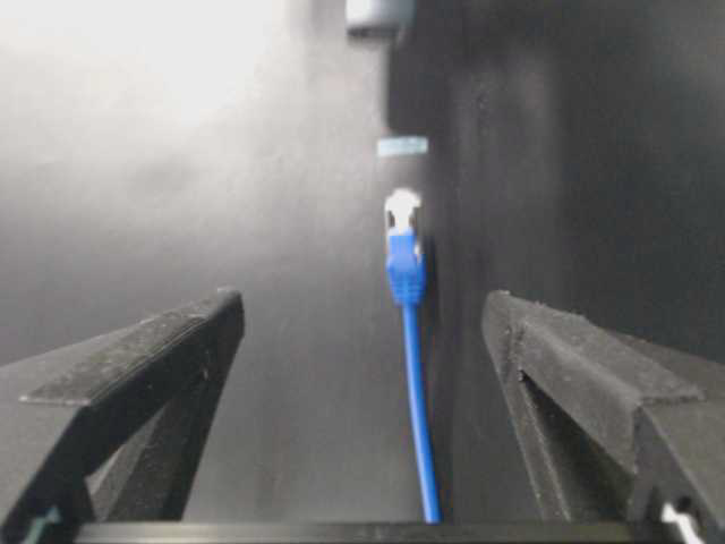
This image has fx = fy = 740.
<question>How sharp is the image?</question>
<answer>Somewhat blurry</answer>
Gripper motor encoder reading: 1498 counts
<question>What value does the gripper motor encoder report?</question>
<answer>The gripper motor encoder reports 1498 counts.</answer>
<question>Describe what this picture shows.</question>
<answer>A blue cable with a clear connector on its end lies on a dark surface between two black gripper fingers, with a small light-coloured strip and a grey object beyond it.</answer>
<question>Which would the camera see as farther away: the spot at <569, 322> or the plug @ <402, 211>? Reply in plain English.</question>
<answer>Looks like the plug @ <402, 211>.</answer>
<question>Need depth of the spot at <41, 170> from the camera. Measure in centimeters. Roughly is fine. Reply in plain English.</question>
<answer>28 centimetres, roughly.</answer>
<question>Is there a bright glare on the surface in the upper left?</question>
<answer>Yes, the upper left of the surface is brightly lit by glare.</answer>
